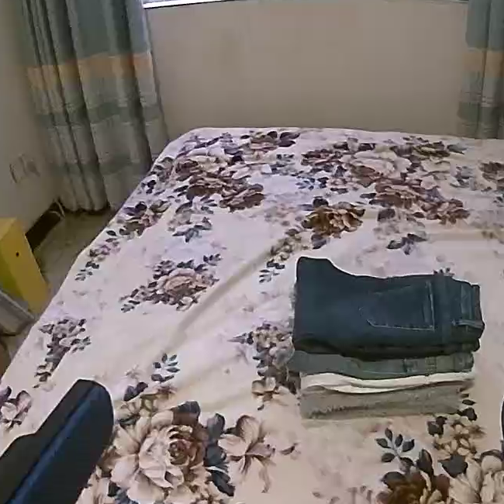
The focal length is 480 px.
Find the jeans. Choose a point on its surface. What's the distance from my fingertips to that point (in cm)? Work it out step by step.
Where the fingertips would meet: pixel (308, 366), depth ≈ 13.1 cm
Jeans: pixel (346, 314), depth ≈ 87.0 cm
Ahead = object depth − fingertip depth = 87.0 − 13.1 = 73.9 cm
Right of the fingertips ≈ 6.9 cm
Down from the fingertips ≈ 9.7 cm
Total distance = √(ahead² + right² + down²) = √(73.9² + 6.9² + 9.7²) = 74.9 cm
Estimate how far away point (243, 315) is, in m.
1.11
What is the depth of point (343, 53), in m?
1.96
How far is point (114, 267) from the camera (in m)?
1.28
